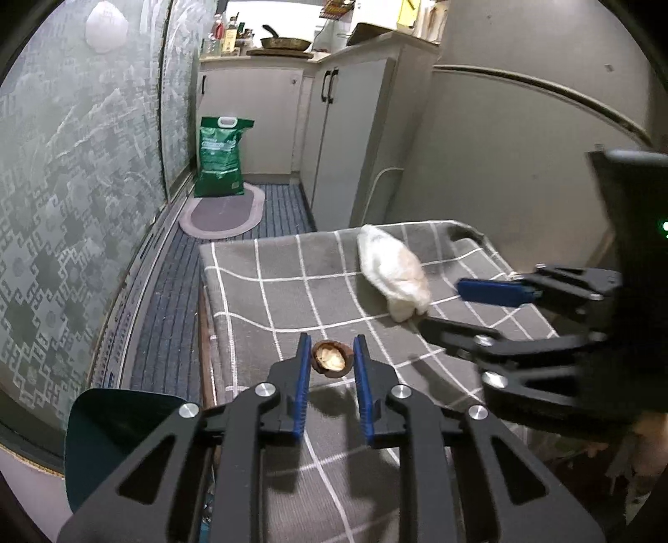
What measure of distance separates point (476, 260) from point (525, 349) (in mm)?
173

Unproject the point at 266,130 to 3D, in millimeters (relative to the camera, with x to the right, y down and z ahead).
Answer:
(-340, -757, 1146)

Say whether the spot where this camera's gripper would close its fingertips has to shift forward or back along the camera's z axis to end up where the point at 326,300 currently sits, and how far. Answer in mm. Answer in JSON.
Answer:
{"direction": "forward", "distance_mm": 50}

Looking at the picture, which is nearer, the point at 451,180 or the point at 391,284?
the point at 391,284

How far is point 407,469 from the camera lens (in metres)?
0.051

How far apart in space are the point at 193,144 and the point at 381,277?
149.8 cm

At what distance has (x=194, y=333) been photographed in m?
0.615

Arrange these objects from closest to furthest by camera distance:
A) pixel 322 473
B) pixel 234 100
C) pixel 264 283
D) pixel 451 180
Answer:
1. pixel 322 473
2. pixel 264 283
3. pixel 451 180
4. pixel 234 100

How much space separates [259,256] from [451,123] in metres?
0.365

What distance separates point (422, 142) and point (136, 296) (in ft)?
2.667

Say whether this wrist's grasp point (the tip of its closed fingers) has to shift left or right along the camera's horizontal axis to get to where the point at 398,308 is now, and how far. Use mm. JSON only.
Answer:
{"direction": "right", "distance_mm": 47}

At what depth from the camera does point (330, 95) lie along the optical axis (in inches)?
28.75

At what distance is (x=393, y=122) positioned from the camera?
44.6 centimetres

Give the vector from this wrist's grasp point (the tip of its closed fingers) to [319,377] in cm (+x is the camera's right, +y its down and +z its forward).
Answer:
(-0.6, 2.1, 0.4)

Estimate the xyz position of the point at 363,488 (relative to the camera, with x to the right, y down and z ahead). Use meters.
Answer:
(0.013, 0.088, 0.079)

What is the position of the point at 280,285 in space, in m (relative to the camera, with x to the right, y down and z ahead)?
(-0.035, 0.006, 0.176)

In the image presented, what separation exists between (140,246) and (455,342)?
2.769 ft

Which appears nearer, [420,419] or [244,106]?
[420,419]

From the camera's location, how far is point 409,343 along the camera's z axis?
165 millimetres

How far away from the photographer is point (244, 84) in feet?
3.081

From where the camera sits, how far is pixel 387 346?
0.526 ft

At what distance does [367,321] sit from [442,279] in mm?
97

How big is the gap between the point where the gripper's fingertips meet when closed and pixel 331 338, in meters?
0.028

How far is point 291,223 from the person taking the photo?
1089 mm

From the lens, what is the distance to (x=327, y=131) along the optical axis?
0.798 metres

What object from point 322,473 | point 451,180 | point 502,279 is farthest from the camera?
point 451,180

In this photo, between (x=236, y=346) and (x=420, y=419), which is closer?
(x=420, y=419)
